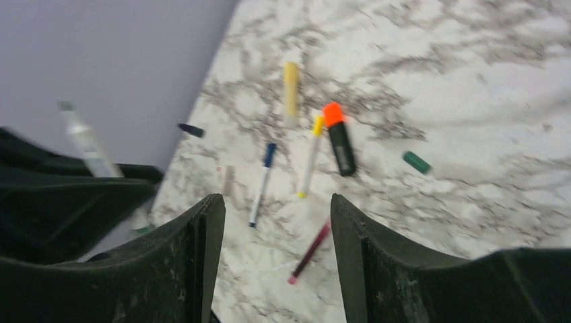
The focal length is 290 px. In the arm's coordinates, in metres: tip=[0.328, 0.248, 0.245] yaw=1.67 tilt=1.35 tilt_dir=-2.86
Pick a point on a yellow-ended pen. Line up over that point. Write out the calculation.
Yellow-ended pen: at (314, 149)
Going straight down, the gripper lands at: (420, 245)
Gap right in the picture ≈ -0.121 m
Gap up in the picture ≈ 0.148 m
Picture right, in the arm's axes = (cos(yaw), sin(yaw)) = (cos(1.67), sin(1.67)) = (-0.099, 0.995)
Picture up, in the arm's axes = (-sin(yaw), cos(yaw)) = (-0.995, -0.099)
Move = gap right × picture right + gap up × picture up = -0.121 × (-0.099, 0.995) + 0.148 × (-0.995, -0.099) = (-0.135, -0.135) m
Target = tip + move = (0.328, 0.248) + (-0.135, -0.135) = (0.193, 0.113) m
Distance to move = √((-0.135)² + (-0.135)²) = 0.191 m
Already lined up (within 0.02 m)? 0.191 ≥ 0.02, so no
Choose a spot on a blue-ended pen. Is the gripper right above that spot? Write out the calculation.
Blue-ended pen: at (270, 149)
Going straight down, the gripper lands at: (420, 245)
Gap right in the picture ≈ -0.205 m
Gap up in the picture ≈ 0.173 m
Picture right, in the arm's axes = (cos(yaw), sin(yaw)) = (cos(1.67), sin(1.67)) = (-0.099, 0.995)
Picture up, in the arm's axes = (-sin(yaw), cos(yaw)) = (-0.995, -0.099)
Move = gap right × picture right + gap up × picture up = -0.205 × (-0.099, 0.995) + 0.173 × (-0.995, -0.099) = (-0.152, -0.221) m
Target = tip + move = (0.328, 0.248) + (-0.152, -0.221) = (0.176, 0.027) m
Distance to move = √((-0.152)² + (-0.221)²) = 0.268 m
Lined up (within 0.02 m)? 0.268 ≥ 0.02, so no
